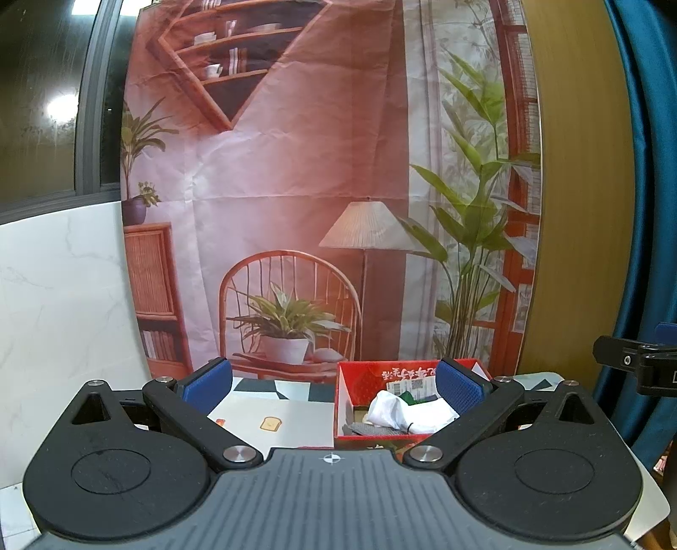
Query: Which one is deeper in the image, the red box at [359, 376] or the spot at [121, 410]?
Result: The red box at [359, 376], it's more distant.
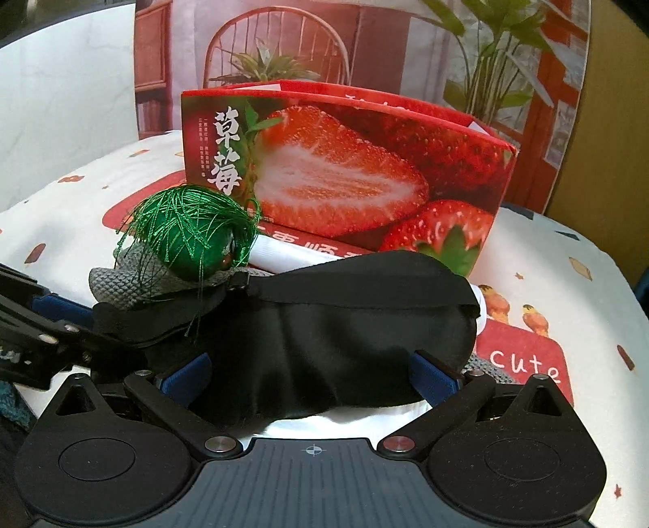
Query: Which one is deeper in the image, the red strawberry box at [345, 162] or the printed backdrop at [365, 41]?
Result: The printed backdrop, it's more distant.
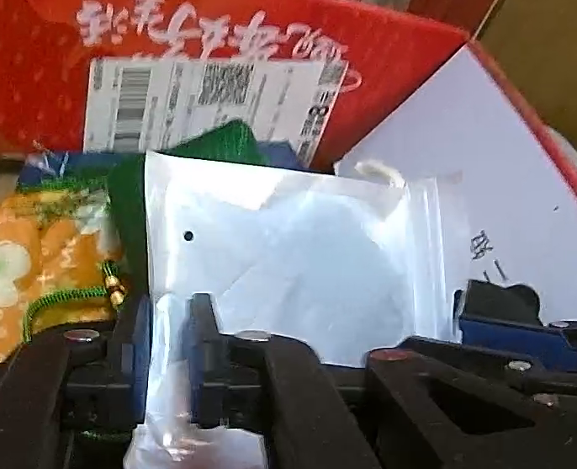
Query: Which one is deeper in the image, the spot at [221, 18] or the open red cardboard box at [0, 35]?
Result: The spot at [221, 18], it's more distant.
